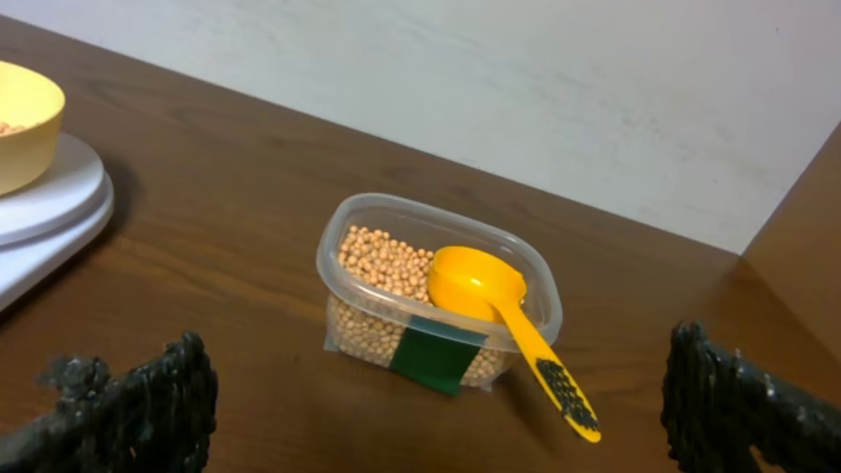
(1) Looking at the image, is the scale at <48, 219> situated on the gripper's left or right? Answer in a sentence.
Solution: For alignment with the scale at <48, 219>, the direction of travel is left.
(2) 3 in forward along the gripper axis — would that still leave it short of the scale at <48, 219>? Yes or no?
Solution: Yes
(3) Would the tool's pointing direction hit within 2 in of the bright yellow scoop at <477, 286>? Yes or no?
Solution: No
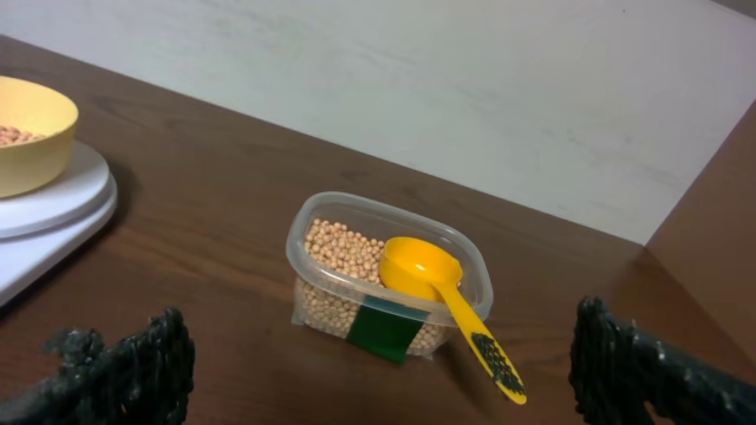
(4) Looking at the image, is the bowl at <38, 111> situated on the gripper's left or right? Answer in a sentence.
Solution: For alignment with the bowl at <38, 111>, the direction of travel is left.
(5) 16 in forward along the gripper axis — would that still leave it short of the bowl at <38, 111>? Yes or no?
Solution: No
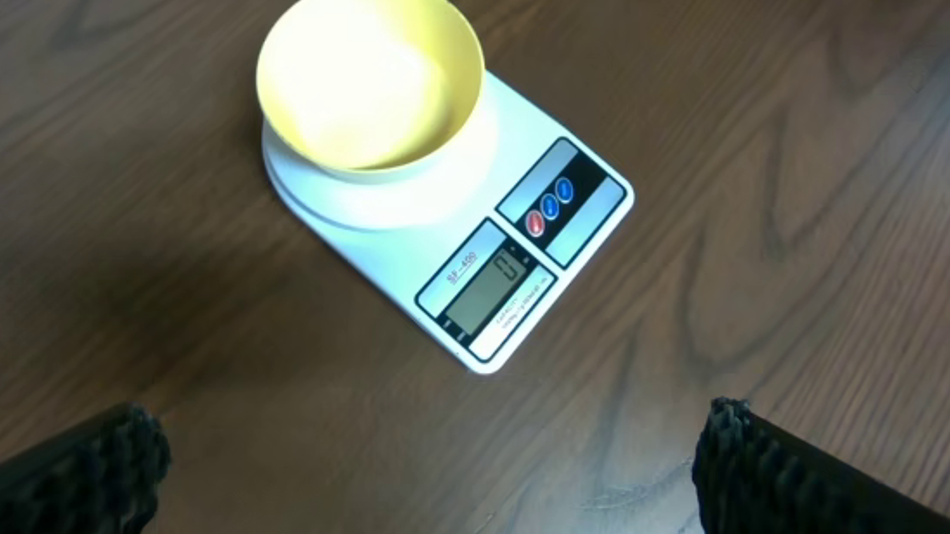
(6) Looking at the image, is the display at <502, 273> situated on the gripper's left or right? Answer in a sentence.
Solution: For alignment with the display at <502, 273>, the direction of travel is right.
(7) 20 in forward along the gripper axis — would that still leave it short of the display at <502, 273>? Yes or no?
Solution: No
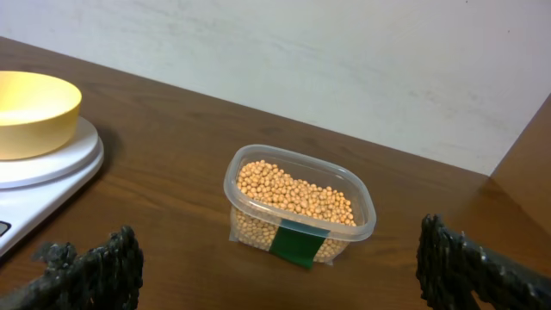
(8) Looking at the image, is the white scale at <43, 179> situated on the gripper's left or right? Answer in a sentence.
Solution: For alignment with the white scale at <43, 179>, the direction of travel is left.
(9) 8 in forward along the gripper axis — would that still leave it short of the white scale at <43, 179>? Yes or no?
Solution: No
